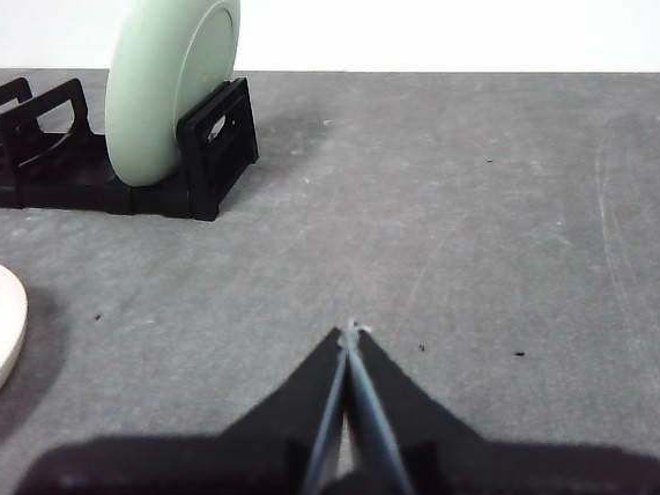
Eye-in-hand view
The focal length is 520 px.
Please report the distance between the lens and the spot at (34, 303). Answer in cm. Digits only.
33.9
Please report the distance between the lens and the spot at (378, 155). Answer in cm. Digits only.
49.6
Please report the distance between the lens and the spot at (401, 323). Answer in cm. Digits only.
30.3
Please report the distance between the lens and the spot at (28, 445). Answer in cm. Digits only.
25.1
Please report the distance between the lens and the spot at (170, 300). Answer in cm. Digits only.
33.3
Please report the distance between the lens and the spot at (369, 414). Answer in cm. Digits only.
9.4
